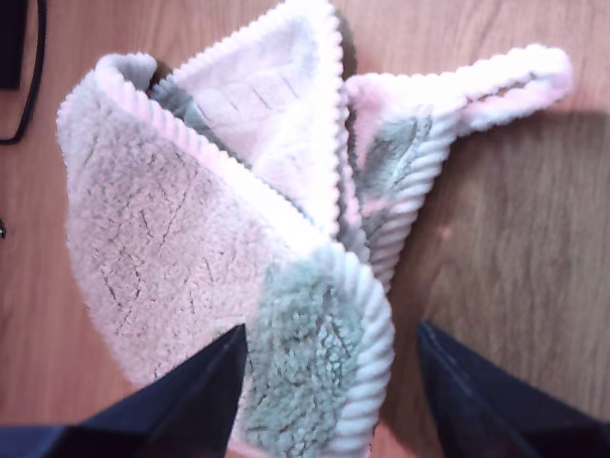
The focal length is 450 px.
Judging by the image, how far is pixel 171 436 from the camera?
85 millimetres

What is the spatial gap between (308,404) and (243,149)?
0.116 meters

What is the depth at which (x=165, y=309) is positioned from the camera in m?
0.200

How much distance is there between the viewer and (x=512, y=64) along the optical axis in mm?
139

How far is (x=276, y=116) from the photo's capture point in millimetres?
196

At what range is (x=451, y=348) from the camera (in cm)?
10.9

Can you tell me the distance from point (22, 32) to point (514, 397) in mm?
393

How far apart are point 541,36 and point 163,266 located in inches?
6.58

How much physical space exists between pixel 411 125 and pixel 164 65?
6.01 inches

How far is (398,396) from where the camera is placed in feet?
0.548

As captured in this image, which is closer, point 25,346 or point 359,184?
point 359,184

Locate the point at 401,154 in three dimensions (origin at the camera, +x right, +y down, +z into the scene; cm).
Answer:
(3.4, -2.7, 16.2)

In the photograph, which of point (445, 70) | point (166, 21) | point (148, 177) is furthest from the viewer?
point (166, 21)

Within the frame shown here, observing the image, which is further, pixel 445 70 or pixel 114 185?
pixel 114 185

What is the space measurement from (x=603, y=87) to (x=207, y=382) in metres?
0.137

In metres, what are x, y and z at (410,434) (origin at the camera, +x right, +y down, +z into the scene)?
(0.038, 0.075, 0.164)

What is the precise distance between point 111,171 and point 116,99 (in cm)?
3.0

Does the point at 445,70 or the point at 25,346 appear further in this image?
the point at 25,346

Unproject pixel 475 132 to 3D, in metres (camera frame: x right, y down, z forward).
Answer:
(0.058, -0.033, 0.155)

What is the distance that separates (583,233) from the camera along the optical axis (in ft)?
0.446

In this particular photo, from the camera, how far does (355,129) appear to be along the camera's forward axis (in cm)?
17.3

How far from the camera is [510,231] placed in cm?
14.7

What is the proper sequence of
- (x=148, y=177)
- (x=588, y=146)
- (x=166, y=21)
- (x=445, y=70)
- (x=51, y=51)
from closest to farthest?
(x=588, y=146) < (x=445, y=70) < (x=148, y=177) < (x=166, y=21) < (x=51, y=51)
